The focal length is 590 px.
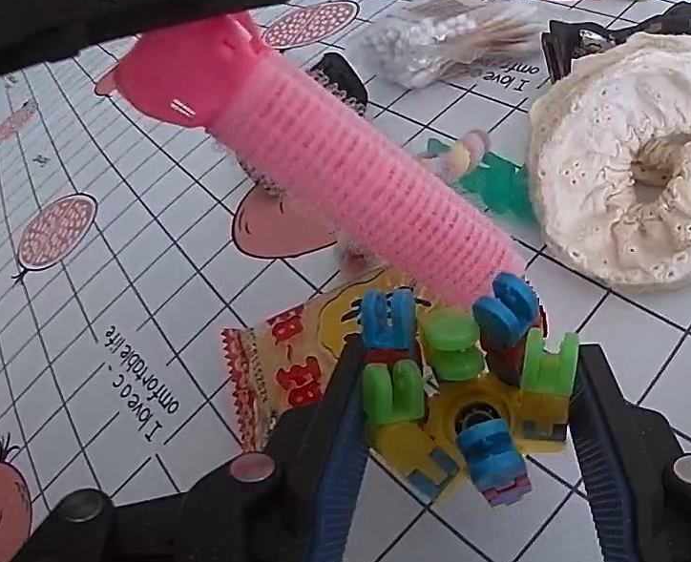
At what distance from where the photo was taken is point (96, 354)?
24.7 centimetres

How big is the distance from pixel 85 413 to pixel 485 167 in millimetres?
190

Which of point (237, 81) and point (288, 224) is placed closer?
point (237, 81)

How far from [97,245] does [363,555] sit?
0.722 ft

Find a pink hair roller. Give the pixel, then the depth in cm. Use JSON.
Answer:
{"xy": [349, 168], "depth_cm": 12.0}

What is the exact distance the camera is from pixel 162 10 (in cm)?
8.8

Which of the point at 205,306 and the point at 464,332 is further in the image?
the point at 205,306

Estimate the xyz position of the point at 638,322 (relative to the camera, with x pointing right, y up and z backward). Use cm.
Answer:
(8.7, -1.4, -16.1)

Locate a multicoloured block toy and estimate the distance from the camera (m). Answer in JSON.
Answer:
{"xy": [466, 378], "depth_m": 0.103}

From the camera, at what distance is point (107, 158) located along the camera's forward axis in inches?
14.06

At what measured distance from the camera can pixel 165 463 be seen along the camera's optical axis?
0.652 ft

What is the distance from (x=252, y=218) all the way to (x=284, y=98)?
150 mm

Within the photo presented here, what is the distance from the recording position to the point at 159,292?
25.5 centimetres

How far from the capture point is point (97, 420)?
0.224m

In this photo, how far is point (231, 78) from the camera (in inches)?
4.32

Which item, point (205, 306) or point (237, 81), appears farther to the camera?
point (205, 306)

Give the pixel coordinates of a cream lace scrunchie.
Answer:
(654, 168)

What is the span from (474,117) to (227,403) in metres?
0.157

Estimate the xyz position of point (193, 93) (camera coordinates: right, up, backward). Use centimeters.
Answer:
(-3.2, 3.6, -11.1)

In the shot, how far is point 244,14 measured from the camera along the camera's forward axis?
107 mm
